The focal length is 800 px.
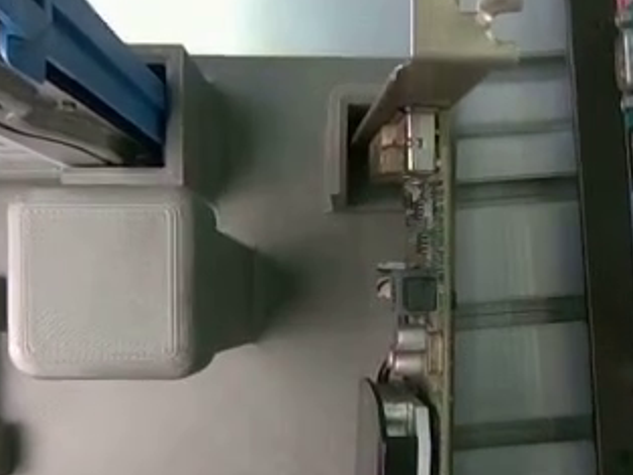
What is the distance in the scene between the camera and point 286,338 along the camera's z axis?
0.26m

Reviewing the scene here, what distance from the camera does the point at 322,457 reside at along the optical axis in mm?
253

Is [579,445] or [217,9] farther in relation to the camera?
[217,9]

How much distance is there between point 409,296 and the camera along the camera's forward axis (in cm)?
18.6

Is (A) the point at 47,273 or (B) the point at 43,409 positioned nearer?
(A) the point at 47,273

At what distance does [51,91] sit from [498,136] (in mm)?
148

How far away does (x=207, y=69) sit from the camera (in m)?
0.27

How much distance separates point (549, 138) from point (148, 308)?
0.591ft

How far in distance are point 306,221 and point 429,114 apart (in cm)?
8.8

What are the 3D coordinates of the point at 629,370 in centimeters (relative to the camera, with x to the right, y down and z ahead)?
(9.7, 4.1, 23.7)

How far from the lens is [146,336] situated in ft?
0.39

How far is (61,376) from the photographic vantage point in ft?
0.40

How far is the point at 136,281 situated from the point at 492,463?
0.17 meters

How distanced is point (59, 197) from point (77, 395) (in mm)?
154

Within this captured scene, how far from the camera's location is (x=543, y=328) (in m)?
0.26

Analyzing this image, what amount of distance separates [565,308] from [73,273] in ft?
0.59

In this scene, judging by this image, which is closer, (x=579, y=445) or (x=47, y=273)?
(x=47, y=273)

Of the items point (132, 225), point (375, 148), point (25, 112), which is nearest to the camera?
point (132, 225)

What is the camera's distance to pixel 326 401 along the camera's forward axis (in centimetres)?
25.4

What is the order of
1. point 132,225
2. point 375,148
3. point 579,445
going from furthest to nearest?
point 579,445 → point 375,148 → point 132,225

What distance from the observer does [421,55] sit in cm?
14.0

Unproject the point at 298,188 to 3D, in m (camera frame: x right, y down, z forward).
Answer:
(-0.005, -0.015, 0.260)

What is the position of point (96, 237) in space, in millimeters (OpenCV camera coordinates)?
(-32, 0, 120)
